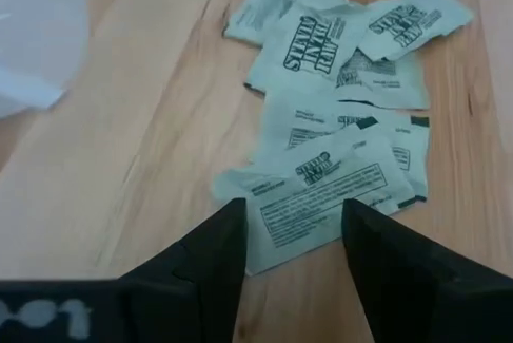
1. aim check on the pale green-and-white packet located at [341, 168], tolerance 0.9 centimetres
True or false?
false
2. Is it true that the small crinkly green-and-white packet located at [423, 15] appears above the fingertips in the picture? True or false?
true
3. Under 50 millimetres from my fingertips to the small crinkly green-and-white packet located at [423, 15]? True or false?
false
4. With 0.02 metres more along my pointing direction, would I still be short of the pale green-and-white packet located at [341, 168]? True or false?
false
